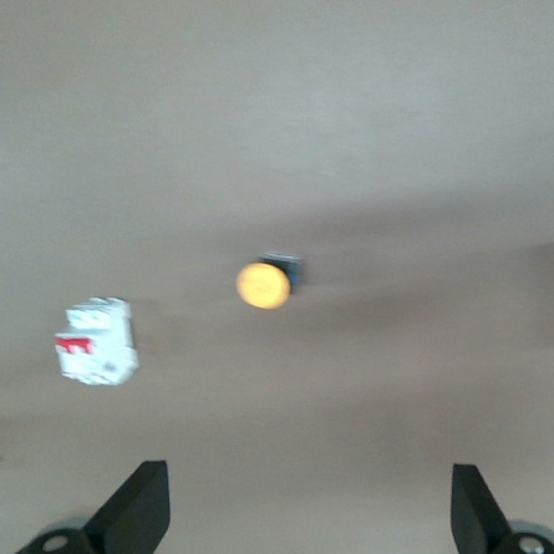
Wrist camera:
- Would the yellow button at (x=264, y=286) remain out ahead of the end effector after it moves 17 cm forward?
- Yes.
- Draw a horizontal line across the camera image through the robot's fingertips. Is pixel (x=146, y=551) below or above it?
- Pixel (x=146, y=551) appears below the robot's fingertips in the camera image.
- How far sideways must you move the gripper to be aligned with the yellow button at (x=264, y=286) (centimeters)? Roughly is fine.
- 6 cm left to line up with the yellow button at (x=264, y=286).
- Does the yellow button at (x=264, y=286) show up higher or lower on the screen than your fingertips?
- In the 2D image, the yellow button at (x=264, y=286) appears higher than the fingertips.
